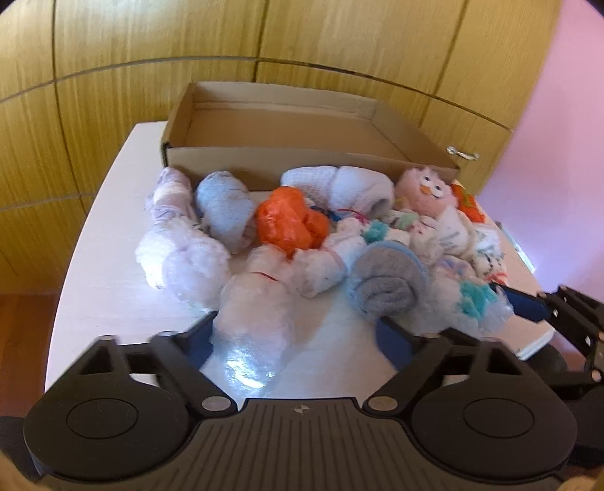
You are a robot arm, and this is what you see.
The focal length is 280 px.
- does the point at x=176, y=368 exceed 29 mm in distance from the camera
- Yes
- farther from camera: the point at x=230, y=221 than the point at x=315, y=348?
- Yes
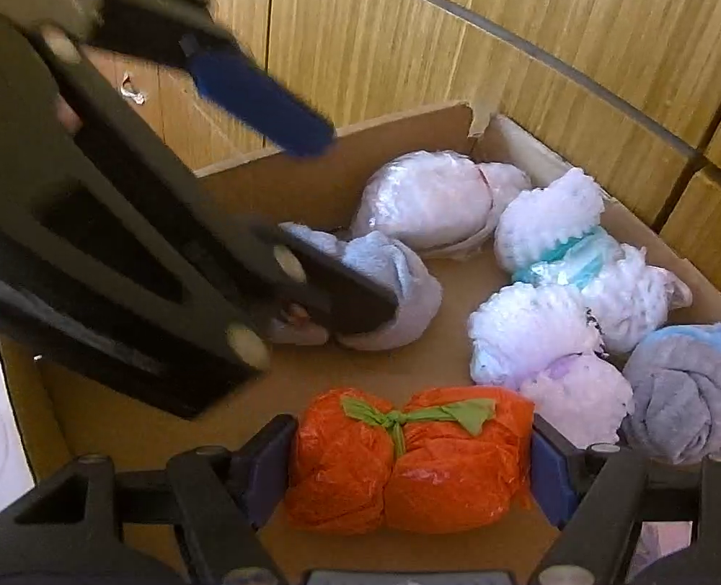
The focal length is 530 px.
- does the point at x=425, y=513 exceed 56 mm in distance from the camera
- Yes
- farther from camera: the point at x=356, y=400 than the point at x=593, y=385?
- No
